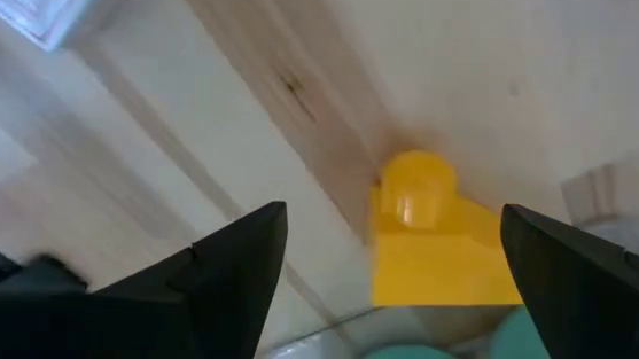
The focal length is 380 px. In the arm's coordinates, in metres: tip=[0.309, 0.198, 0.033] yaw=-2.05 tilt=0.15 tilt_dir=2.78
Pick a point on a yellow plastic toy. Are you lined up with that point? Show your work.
Yellow plastic toy: pixel (441, 265)
Spot straight below the gripper: (387, 164)
Offset right in the image ≈ 0.020 m
Offset up in the image ≈ -0.035 m
Image right, in the arm's axes = (cos(yaw), sin(yaw)) = (cos(-2.05), sin(-2.05)) = (-0.461, -0.887)
Image up, in the arm's axes = (-sin(yaw), cos(yaw)) = (0.887, -0.461)
Move = offset right · image right + offset up · image up = 0.020 · (-0.461, -0.887) + (-0.035) · (0.887, -0.461) = (-0.040, -0.002) m
Goal = tip + move = (0.309, 0.198) + (-0.040, -0.002) = (0.269, 0.196) m
Length of the move = √((-0.040)² + (-0.002)²) = 0.040 m
Lined up (within 0.02 m)? 0.040 ≥ 0.02, so no
